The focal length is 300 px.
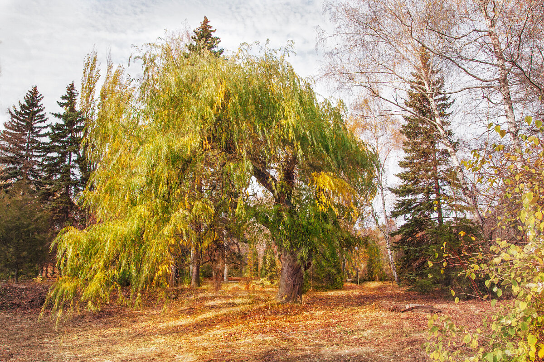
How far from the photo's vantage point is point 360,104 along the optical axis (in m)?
9.61

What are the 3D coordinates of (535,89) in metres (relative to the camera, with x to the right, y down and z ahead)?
(3.56, -1.24, 4.04)

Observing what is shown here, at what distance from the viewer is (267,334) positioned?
4938mm

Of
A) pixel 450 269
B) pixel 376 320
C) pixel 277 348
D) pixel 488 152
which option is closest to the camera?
pixel 488 152

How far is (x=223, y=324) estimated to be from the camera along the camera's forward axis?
19.8ft

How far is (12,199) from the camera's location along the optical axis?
430 inches

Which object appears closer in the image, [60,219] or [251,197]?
[251,197]

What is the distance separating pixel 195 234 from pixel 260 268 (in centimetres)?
1307

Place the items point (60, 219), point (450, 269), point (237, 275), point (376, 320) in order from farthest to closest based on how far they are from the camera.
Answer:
point (237, 275)
point (60, 219)
point (450, 269)
point (376, 320)

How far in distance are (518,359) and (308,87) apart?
5755 millimetres

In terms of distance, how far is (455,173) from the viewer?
23.2 ft

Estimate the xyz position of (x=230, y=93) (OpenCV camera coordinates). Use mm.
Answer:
(-783, -1639, 5586)

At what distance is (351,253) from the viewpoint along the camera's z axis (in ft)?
24.5

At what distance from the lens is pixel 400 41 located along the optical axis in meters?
7.16

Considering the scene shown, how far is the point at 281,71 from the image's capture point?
6.24 meters

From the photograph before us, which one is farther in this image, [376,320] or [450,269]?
[450,269]

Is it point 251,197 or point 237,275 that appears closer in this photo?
point 251,197

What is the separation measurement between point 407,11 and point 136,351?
320 inches

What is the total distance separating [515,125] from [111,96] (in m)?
7.23

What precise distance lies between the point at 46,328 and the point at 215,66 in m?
6.35

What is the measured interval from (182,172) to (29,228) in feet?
29.1

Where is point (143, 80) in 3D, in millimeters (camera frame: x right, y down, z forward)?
(-2497, -1951, 5809)

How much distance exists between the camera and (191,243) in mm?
5789
